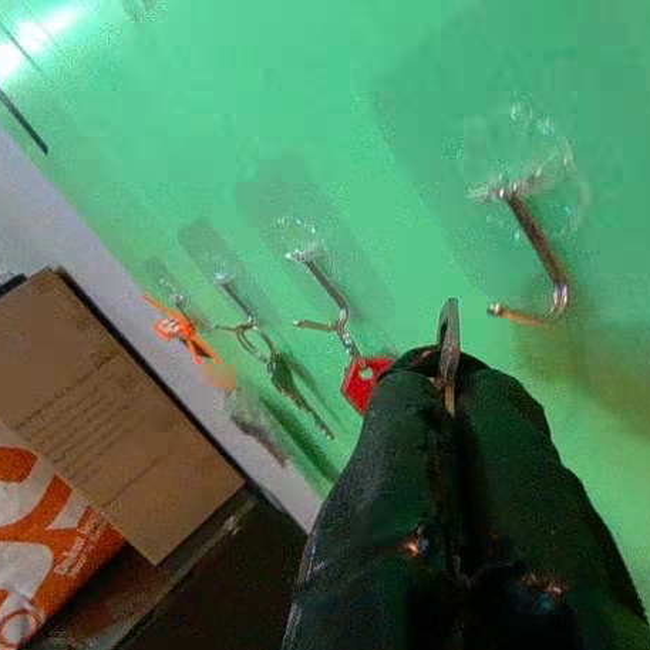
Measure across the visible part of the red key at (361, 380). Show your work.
Actual size ≈ 1.6 cm
Endpoints: (350, 401), (374, 358)
Size in the image = sqrt((374 - 350)^2 + (401 - 358)^2) = 49 px
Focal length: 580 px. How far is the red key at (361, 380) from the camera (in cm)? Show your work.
Distance = focal length * actual size / size in the image = 580 * 1.6 / 49 = 18.9 cm
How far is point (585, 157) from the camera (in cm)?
8.7
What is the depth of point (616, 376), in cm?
11.4
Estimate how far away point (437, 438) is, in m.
0.075
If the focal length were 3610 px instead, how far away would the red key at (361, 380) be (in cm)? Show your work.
Distance = focal length * actual size / size in the image = 3610 * 1.6 / 49 = 117.9 cm
